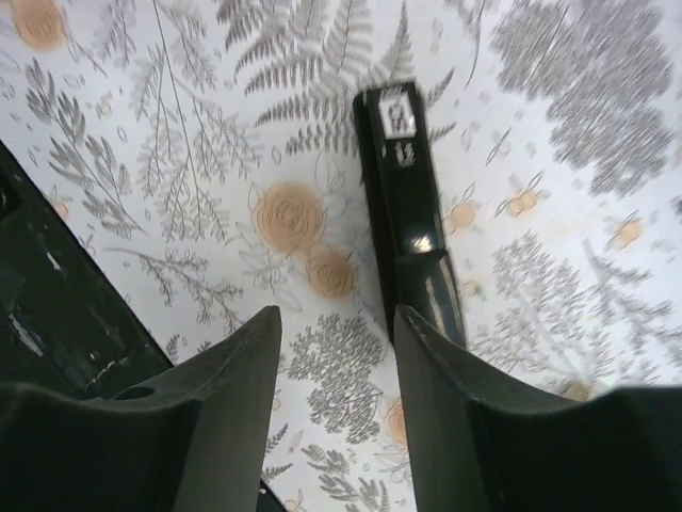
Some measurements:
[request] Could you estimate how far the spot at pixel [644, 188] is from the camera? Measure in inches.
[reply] Along the camera's viewing axis, the spot at pixel [644, 188] is 9.0 in out.
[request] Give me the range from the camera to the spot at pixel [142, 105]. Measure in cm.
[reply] The distance between the lens and the spot at pixel [142, 105] is 23.4 cm.
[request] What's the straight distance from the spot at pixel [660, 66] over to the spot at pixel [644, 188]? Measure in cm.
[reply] Between the spot at pixel [660, 66] and the spot at pixel [644, 188], the distance is 6.3 cm.
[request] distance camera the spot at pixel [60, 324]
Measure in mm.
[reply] The depth of the spot at pixel [60, 324] is 262 mm.
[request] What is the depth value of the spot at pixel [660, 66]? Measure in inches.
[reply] The distance from the camera to the spot at pixel [660, 66] is 8.6 in.
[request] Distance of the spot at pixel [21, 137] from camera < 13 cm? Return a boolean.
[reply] false
